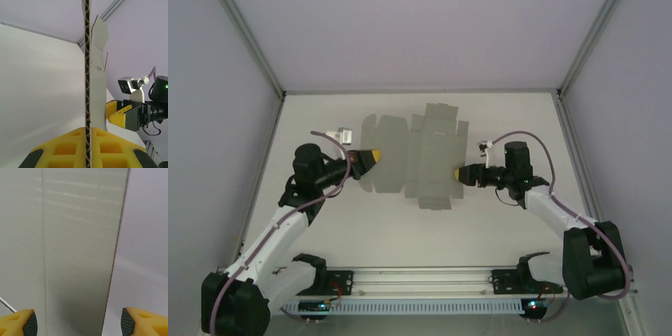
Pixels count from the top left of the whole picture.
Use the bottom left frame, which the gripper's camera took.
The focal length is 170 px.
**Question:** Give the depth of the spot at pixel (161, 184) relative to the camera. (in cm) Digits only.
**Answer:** 24.0

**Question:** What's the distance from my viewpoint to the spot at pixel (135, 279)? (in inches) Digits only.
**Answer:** 8.5

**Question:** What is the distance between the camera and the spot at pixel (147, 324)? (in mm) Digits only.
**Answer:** 72

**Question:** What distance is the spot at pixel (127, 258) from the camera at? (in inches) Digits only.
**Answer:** 9.3

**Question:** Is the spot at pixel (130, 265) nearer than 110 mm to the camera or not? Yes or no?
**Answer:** No

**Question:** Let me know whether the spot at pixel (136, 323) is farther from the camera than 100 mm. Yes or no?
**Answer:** No

